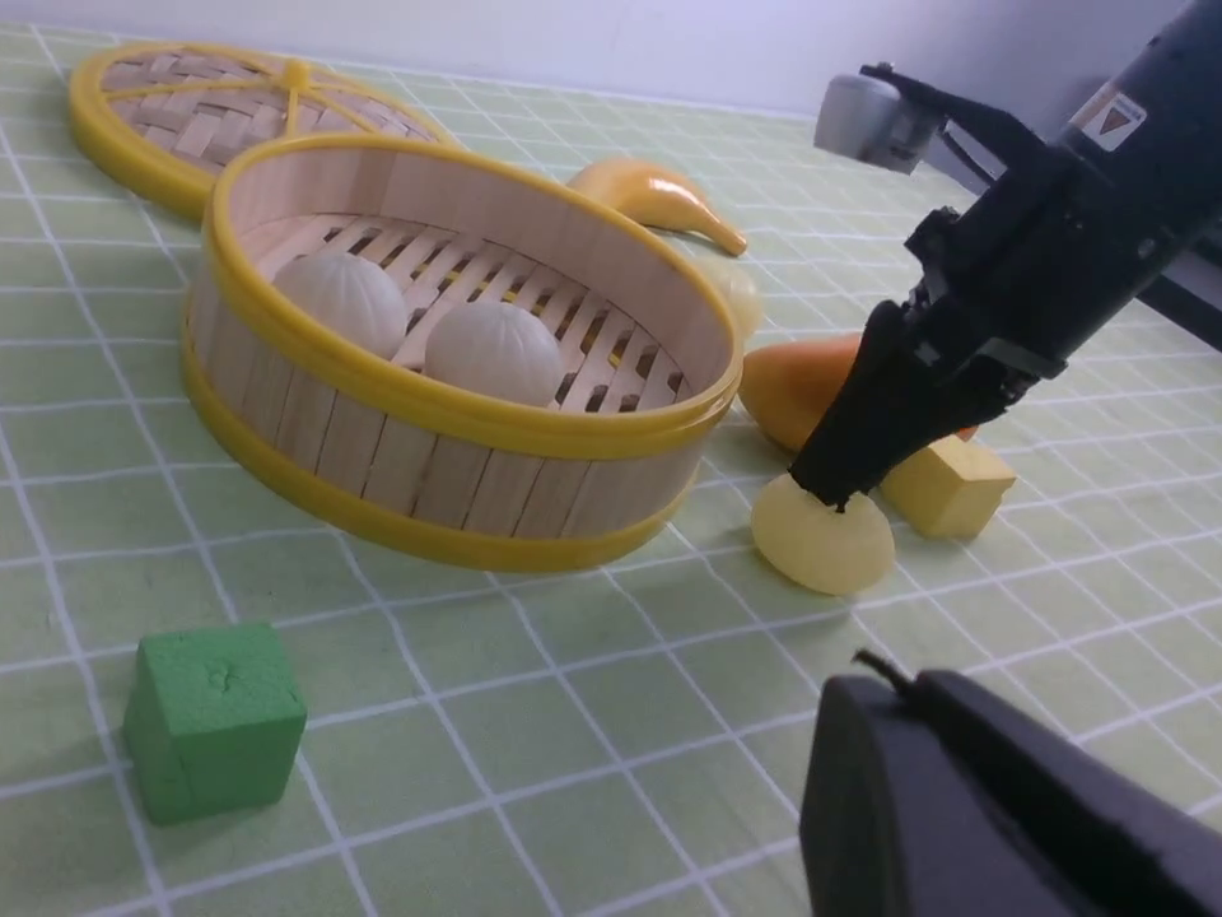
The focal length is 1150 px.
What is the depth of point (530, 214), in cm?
53.3
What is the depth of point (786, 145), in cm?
97.9
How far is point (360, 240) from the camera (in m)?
0.522
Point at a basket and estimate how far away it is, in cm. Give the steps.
Position in the image: (483, 482)
Opposite edges: (198, 268), (702, 445)
Size in pixels = √((702 - 198)² + (445 - 268)²) = 534 px
Real size ≈ 19.2 cm
Depth = focal length × real size / size in pixels = 1150 × 19.2 / 534 = 41.3 cm
